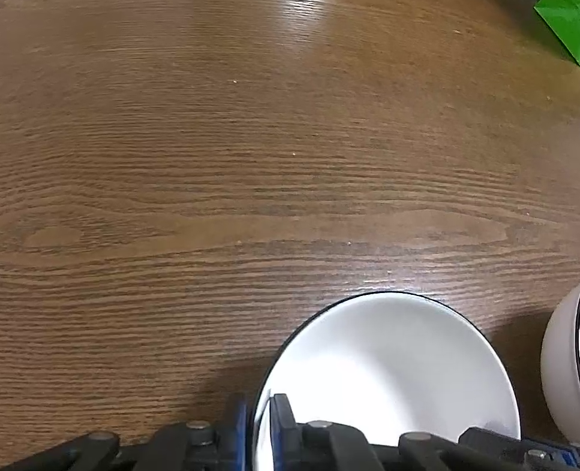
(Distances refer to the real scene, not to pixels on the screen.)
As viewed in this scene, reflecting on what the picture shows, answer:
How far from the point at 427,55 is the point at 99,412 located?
0.346 metres

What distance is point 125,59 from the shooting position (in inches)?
10.62

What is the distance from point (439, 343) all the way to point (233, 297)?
0.100 meters

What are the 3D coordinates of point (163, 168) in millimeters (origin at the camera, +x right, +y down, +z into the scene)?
(-69, -38, 238)

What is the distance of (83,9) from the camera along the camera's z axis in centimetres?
28.7

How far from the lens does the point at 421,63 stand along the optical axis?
0.333m

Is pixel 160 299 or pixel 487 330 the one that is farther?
pixel 487 330

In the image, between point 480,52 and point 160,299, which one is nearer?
point 160,299

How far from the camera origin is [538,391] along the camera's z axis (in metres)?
0.231

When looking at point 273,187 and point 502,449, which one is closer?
point 502,449

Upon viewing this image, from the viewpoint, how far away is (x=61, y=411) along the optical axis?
173mm

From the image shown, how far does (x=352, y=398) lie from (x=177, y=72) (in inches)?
8.73

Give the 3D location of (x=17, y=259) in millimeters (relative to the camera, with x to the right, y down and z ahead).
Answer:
(-138, 8, 198)

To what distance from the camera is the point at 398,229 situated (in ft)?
0.836

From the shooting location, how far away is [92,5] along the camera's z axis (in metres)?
0.290

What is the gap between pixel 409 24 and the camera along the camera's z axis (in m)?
0.356

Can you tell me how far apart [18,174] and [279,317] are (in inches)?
6.52

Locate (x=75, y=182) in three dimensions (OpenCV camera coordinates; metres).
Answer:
(-0.116, -0.032, 0.224)

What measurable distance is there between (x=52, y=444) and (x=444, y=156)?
28.7 cm

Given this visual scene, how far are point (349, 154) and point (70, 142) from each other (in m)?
0.166

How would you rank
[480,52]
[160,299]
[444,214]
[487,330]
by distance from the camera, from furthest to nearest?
[480,52] > [444,214] > [487,330] > [160,299]

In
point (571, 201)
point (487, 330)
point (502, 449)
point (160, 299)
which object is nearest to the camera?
point (502, 449)

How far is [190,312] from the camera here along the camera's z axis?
20.8 cm
